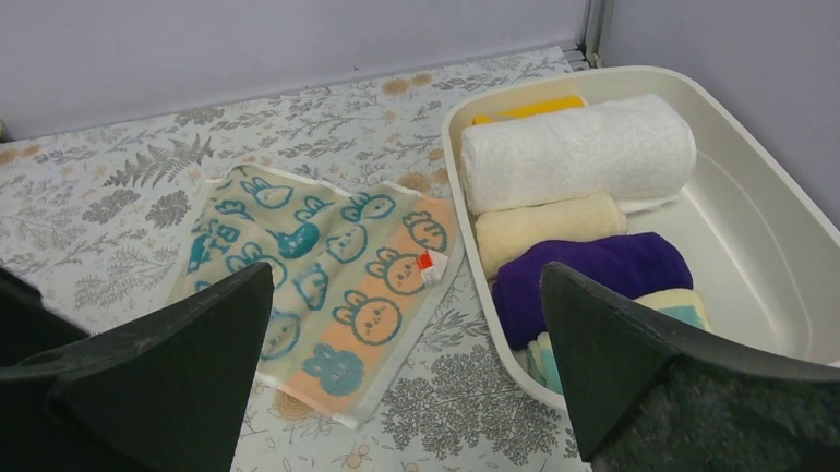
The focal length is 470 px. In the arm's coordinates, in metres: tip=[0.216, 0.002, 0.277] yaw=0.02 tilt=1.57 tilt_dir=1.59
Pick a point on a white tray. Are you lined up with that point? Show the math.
White tray: at (778, 267)
Going straight down, the gripper lands at: (458, 465)
Error right in the image ≈ 0.284 m
Error up in the image ≈ 0.140 m
Image right, in the arm's axes = (cos(yaw), sin(yaw)) = (cos(0.02), sin(0.02)) = (1.000, 0.020)
Image up, in the arm's axes = (-sin(yaw), cos(yaw)) = (-0.020, 1.000)
Move = error right × image right + error up × image up = 0.284 × (1.000, 0.020) + 0.140 × (-0.020, 1.000) = (0.281, 0.146) m
Target = tip + move = (0.216, 0.002) + (0.281, 0.146) = (0.497, 0.148) m
Distance to move = √(0.281² + 0.146²) = 0.317 m
Lined up (within 0.02 m)? 0.317 ≥ 0.02, so no
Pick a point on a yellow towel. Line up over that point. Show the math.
Yellow towel: at (585, 218)
Going straight down, the gripper lands at: (458, 465)
Error right in the image ≈ 0.129 m
Error up in the image ≈ 0.186 m
Image right, in the arm's axes = (cos(yaw), sin(yaw)) = (cos(0.02), sin(0.02)) = (1.000, 0.020)
Image up, in the arm's axes = (-sin(yaw), cos(yaw)) = (-0.020, 1.000)
Move = error right × image right + error up × image up = 0.129 × (1.000, 0.020) + 0.186 × (-0.020, 1.000) = (0.125, 0.189) m
Target = tip + move = (0.216, 0.002) + (0.125, 0.189) = (0.341, 0.191) m
Distance to move = √(0.125² + 0.189²) = 0.227 m
Lined up to begin with (within 0.02 m)? 0.227 ≥ 0.02, so no
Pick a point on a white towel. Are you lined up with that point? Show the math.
White towel: at (613, 147)
Going straight down, the gripper lands at: (458, 465)
Error right in the image ≈ 0.162 m
Error up in the image ≈ 0.242 m
Image right, in the arm's axes = (cos(yaw), sin(yaw)) = (cos(0.02), sin(0.02)) = (1.000, 0.020)
Image up, in the arm's axes = (-sin(yaw), cos(yaw)) = (-0.020, 1.000)
Move = error right × image right + error up × image up = 0.162 × (1.000, 0.020) + 0.242 × (-0.020, 1.000) = (0.157, 0.245) m
Target = tip + move = (0.216, 0.002) + (0.157, 0.245) = (0.373, 0.247) m
Distance to move = √(0.157² + 0.245²) = 0.291 m
Lined up (within 0.02 m)? 0.291 ≥ 0.02, so no
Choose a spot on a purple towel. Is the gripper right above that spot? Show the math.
Purple towel: at (636, 264)
Going straight down, the gripper lands at: (458, 465)
Error right in the image ≈ 0.155 m
Error up in the image ≈ 0.129 m
Image right, in the arm's axes = (cos(yaw), sin(yaw)) = (cos(0.02), sin(0.02)) = (1.000, 0.020)
Image up, in the arm's axes = (-sin(yaw), cos(yaw)) = (-0.020, 1.000)
Move = error right × image right + error up × image up = 0.155 × (1.000, 0.020) + 0.129 × (-0.020, 1.000) = (0.152, 0.132) m
Target = tip + move = (0.216, 0.002) + (0.152, 0.132) = (0.368, 0.134) m
Distance to move = √(0.152² + 0.132²) = 0.201 m
Lined up (within 0.02 m)? 0.201 ≥ 0.02, so no
